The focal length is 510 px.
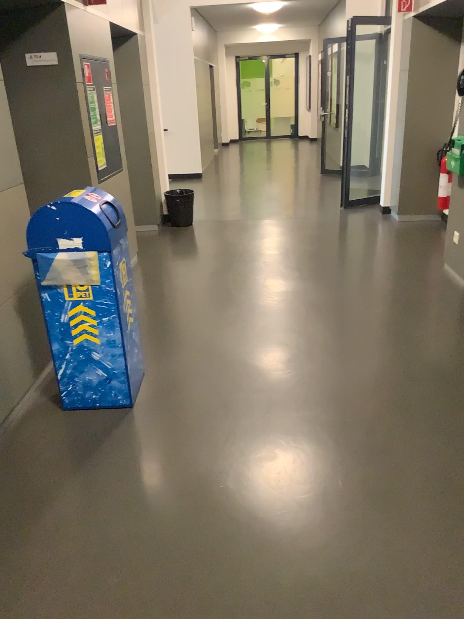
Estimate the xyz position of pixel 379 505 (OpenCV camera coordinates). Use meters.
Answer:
(0.57, 0.77, 1.96)

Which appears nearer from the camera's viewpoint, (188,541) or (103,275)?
(188,541)

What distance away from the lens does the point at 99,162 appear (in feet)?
13.5

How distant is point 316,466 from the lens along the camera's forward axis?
2.18 meters

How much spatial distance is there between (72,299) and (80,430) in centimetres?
64

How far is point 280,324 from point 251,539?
6.07 feet

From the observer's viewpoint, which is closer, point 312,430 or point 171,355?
point 312,430

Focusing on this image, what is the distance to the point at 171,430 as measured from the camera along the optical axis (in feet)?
8.11

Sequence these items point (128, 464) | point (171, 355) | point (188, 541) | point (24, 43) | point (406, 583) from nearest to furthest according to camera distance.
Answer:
point (406, 583) < point (188, 541) < point (128, 464) < point (171, 355) < point (24, 43)

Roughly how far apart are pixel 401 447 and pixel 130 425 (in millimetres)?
1273

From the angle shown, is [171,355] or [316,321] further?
[316,321]

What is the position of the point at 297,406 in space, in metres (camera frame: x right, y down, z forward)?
(0.34, 0.53, 2.61)

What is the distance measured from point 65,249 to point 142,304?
1702 millimetres

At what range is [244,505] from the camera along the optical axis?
199 centimetres

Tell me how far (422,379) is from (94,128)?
2.92 meters

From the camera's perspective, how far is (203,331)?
11.5 feet

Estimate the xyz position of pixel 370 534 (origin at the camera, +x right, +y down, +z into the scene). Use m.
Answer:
(0.50, 0.83, 1.84)

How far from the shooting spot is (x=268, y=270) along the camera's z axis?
180 inches

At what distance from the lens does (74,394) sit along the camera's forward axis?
263cm

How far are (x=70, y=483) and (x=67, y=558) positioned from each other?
1.28ft

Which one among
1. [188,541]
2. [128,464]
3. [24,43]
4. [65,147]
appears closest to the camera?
[188,541]

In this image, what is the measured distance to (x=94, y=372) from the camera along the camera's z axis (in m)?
2.57

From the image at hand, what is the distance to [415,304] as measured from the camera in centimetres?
373
